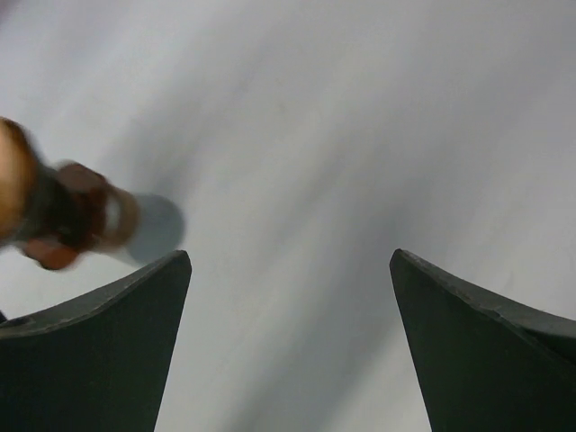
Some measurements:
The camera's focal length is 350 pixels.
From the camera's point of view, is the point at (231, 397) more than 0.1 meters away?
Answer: yes
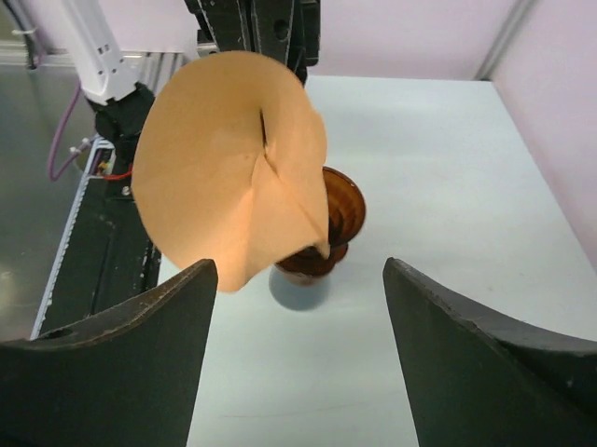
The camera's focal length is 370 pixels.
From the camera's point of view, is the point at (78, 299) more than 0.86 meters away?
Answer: no
